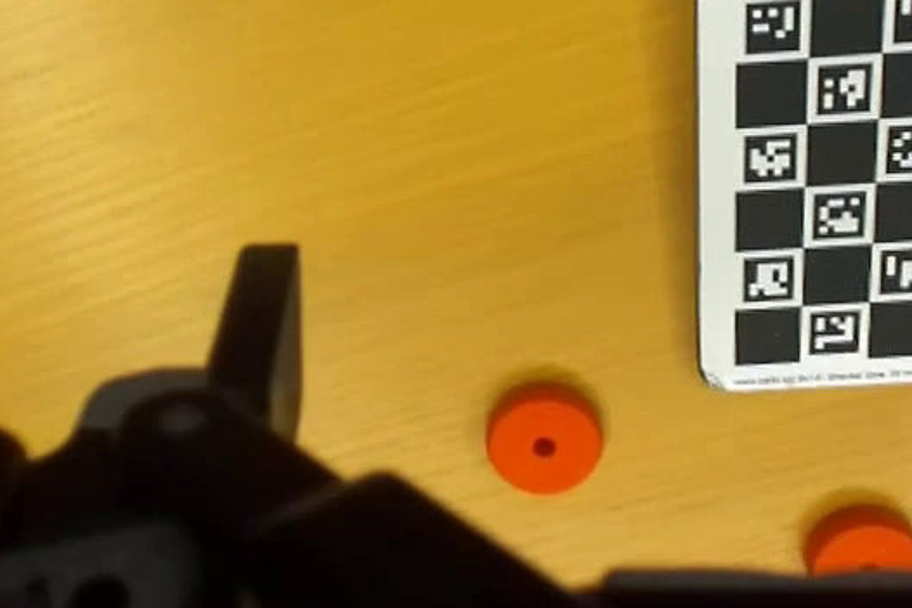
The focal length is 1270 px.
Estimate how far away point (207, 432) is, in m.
0.112
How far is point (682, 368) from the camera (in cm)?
40.2
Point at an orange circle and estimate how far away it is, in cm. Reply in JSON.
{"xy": [543, 432], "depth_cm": 40.1}
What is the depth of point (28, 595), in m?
0.109
